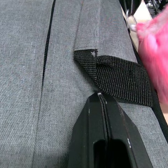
Q: From where this photo was taken, how far away is the black strap at pixel (121, 79)? Write numbers in words.
A: Ten centimetres.
Q: In this picture, how far from the camera is pixel (75, 5)? Write numbers in words.
A: Fifteen centimetres.
Q: distance from camera to pixel (57, 48)? Write numbers in words.
A: Eleven centimetres.
Q: The black strap at pixel (121, 79) to pixel (125, 44), how far? Write numbers in words.
A: Four centimetres.
Q: Which lies at the greater depth: pixel (125, 44) or pixel (60, 69)?
A: Pixel (125, 44).
Q: Please tell me the depth of pixel (153, 78) as seen from the camera. Write numbers in words.
A: Thirteen centimetres.
Q: Is it pixel (32, 7) or pixel (128, 85) that's closer to the camera?
A: Pixel (128, 85).
Q: How far is pixel (128, 85) away from pixel (60, 69)? Write numbers in words.
A: Five centimetres.
